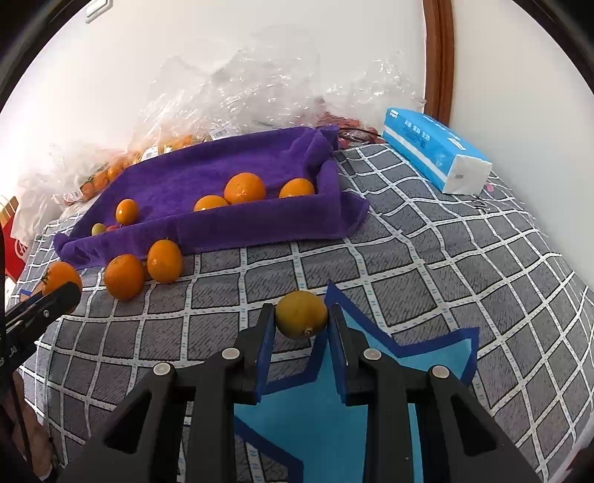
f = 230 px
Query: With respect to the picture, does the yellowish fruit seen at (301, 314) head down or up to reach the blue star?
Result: down
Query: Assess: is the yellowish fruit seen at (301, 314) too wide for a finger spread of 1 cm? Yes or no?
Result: yes
